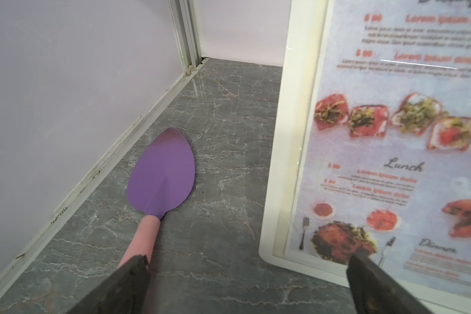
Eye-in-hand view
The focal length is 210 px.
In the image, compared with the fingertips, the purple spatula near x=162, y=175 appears higher.
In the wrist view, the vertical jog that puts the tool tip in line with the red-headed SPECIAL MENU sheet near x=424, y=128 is 52 mm up.
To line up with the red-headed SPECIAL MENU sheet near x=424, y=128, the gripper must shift right.
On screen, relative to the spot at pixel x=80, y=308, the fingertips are higher.
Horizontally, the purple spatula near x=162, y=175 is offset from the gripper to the left.
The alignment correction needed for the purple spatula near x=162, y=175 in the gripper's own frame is 90 mm left and 41 mm down.
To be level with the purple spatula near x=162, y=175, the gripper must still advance 132 mm.
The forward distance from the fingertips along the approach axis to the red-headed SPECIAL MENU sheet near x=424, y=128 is 29 mm.
